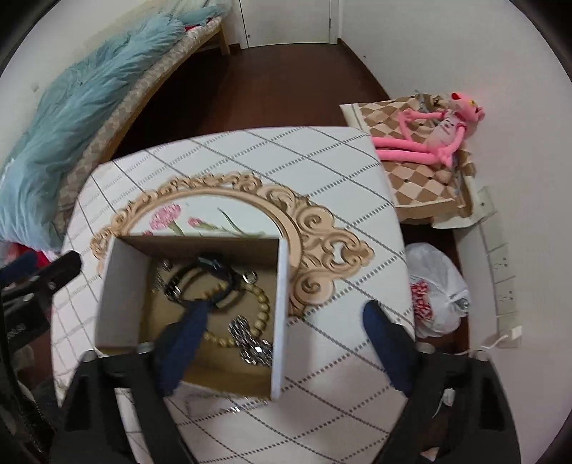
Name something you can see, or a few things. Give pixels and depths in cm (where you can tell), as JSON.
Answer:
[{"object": "black bracelet", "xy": [200, 275]}, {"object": "open cardboard box", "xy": [281, 303], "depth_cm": 14.3}, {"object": "white plastic bag", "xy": [436, 289], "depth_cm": 45.0}, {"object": "pink plush toy", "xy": [444, 132], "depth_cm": 44.0}, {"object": "silver link bracelet", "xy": [250, 339]}, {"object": "cream bead bracelet", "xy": [263, 311]}]

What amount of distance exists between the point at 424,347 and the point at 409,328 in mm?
153

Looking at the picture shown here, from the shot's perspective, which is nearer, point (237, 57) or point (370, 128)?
point (370, 128)

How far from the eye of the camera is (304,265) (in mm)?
226

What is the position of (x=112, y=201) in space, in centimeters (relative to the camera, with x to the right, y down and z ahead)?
(-29.3, -6.9, 28.6)

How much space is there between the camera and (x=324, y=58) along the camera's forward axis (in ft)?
4.237

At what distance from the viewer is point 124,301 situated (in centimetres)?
18.5

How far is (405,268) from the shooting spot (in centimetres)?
21.5

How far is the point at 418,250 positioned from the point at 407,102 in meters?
0.513

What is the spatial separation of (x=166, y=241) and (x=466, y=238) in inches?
29.63

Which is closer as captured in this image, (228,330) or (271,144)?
(228,330)

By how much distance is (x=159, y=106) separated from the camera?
115.7 cm

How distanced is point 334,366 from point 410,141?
64.8 centimetres

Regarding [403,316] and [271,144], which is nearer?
[403,316]

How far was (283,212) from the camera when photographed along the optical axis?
250mm

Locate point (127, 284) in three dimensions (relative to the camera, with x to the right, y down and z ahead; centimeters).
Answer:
(-17.1, 4.5, 19.2)

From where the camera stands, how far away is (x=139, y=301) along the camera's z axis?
8.34 inches

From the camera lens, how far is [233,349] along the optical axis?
0.195m
